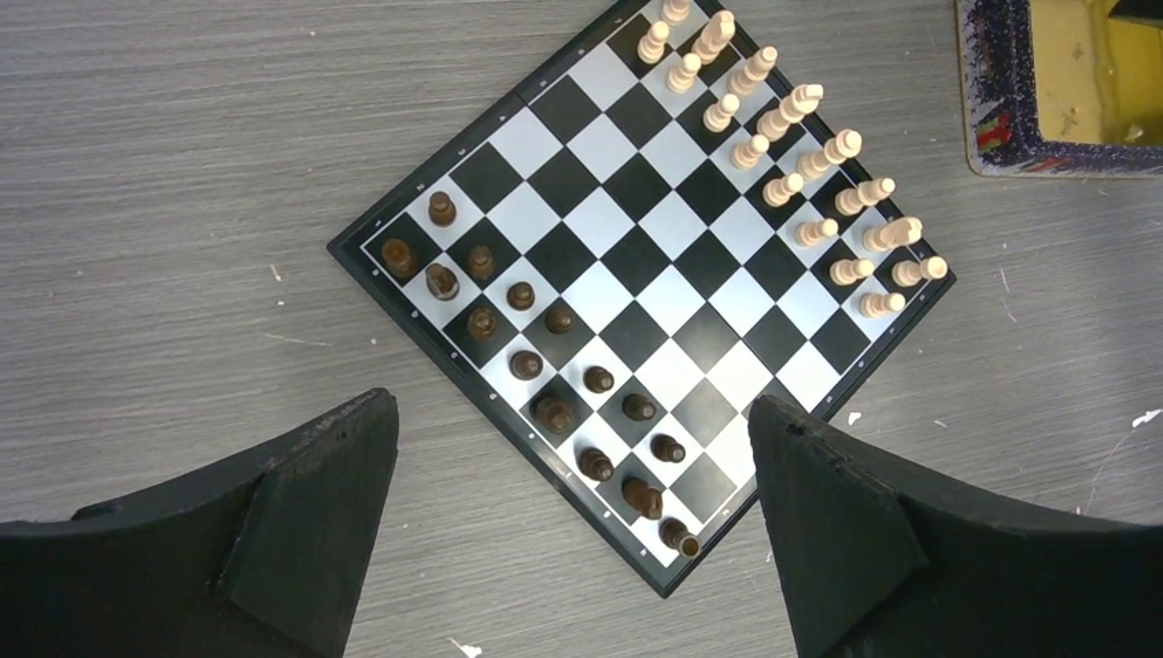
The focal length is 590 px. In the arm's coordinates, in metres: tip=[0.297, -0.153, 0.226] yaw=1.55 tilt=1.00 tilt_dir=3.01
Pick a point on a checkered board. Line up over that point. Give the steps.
Checkered board: pixel (619, 218)
Spot straight below the gripper: (516, 403)
Error right in the picture ≈ 0.059 m
Error up in the picture ≈ 0.109 m
Picture right, in the arm's axes = (cos(yaw), sin(yaw)) = (cos(1.55), sin(1.55)) = (0.021, 1.000)
Picture up, in the arm's axes = (-sin(yaw), cos(yaw)) = (-1.000, 0.021)
Move = error right × picture right + error up × picture up = 0.059 × (0.021, 1.000) + 0.109 × (-1.000, 0.021) = (-0.108, 0.061) m
New position = tip + move = (0.297, -0.153) + (-0.108, 0.061) = (0.189, -0.092) m
Distance to move = √((-0.108)² + 0.061²) = 0.124 m
Lined up to begin with (within 0.02 m)? 0.124 ≥ 0.02, so no
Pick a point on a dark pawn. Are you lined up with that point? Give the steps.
Dark pawn: pixel (643, 496)
Spot straight below the gripper: (516, 403)
Error right in the picture ≈ 0.068 m
Error up in the picture ≈ -0.050 m
Picture right, in the arm's axes = (cos(yaw), sin(yaw)) = (cos(1.55), sin(1.55)) = (0.021, 1.000)
Picture up, in the arm's axes = (-sin(yaw), cos(yaw)) = (-1.000, 0.021)
Move = error right × picture right + error up × picture up = 0.068 × (0.021, 1.000) + (-0.050) × (-1.000, 0.021) = (0.051, 0.067) m
New position = tip + move = (0.297, -0.153) + (0.051, 0.067) = (0.348, -0.086) m
Distance to move = √(0.051² + 0.067²) = 0.084 m
Lined up (within 0.02 m)? 0.084 ≥ 0.02, so no
